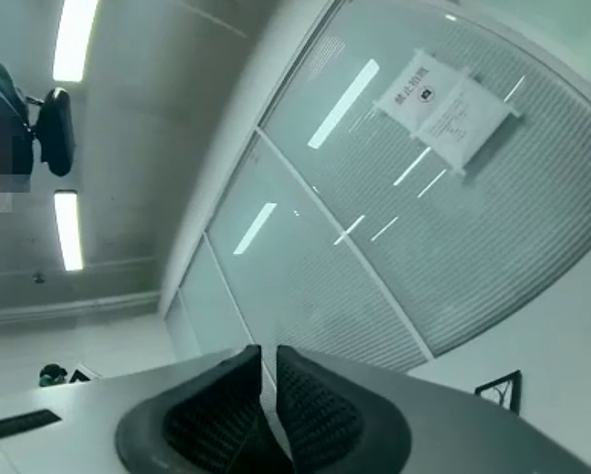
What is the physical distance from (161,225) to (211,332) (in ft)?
5.71

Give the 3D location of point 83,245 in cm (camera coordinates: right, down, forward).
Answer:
(-309.7, 13.9, 258.5)

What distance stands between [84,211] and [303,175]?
115.19 inches

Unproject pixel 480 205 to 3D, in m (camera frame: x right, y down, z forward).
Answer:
(0.673, -0.109, 0.733)

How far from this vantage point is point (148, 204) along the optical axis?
2.75 metres

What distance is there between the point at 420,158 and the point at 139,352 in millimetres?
3832

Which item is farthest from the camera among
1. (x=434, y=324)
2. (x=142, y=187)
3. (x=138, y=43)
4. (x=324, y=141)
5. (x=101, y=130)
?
(x=142, y=187)

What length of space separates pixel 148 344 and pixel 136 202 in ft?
6.83

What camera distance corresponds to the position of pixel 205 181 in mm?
1965

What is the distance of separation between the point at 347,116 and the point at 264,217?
0.77 m

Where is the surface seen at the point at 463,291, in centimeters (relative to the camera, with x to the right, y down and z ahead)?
(63.5, 20.3, 77.7)

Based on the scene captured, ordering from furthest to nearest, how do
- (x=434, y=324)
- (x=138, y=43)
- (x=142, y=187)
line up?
(x=142, y=187) → (x=138, y=43) → (x=434, y=324)

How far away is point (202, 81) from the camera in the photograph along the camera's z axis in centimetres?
198.3

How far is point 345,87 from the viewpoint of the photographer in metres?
1.04

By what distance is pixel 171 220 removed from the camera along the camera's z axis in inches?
101.29

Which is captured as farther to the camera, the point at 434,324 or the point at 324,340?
the point at 324,340

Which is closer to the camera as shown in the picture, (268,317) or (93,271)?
(268,317)

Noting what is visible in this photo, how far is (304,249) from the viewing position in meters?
1.27

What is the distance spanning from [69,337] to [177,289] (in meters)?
1.94

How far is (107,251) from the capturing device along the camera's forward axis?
9.565ft

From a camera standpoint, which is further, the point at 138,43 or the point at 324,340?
the point at 138,43

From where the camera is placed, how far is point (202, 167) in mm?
2003

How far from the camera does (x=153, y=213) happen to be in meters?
2.89
